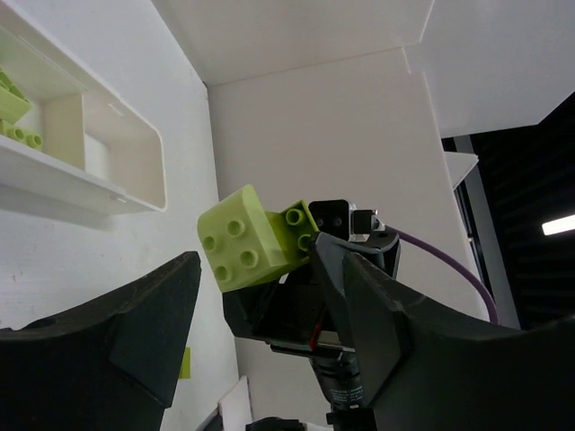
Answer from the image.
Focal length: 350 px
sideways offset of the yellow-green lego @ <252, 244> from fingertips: 1.2cm to the left.
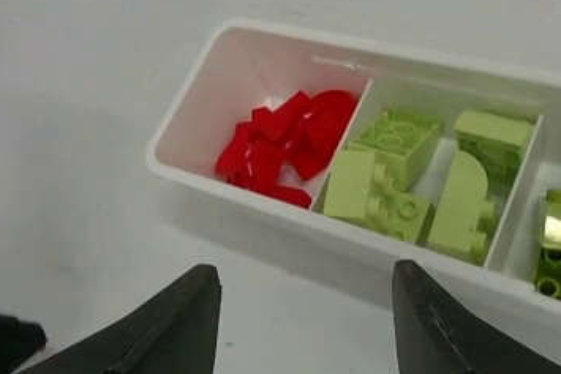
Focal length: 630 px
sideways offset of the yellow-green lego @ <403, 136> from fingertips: 4.5cm to the right.
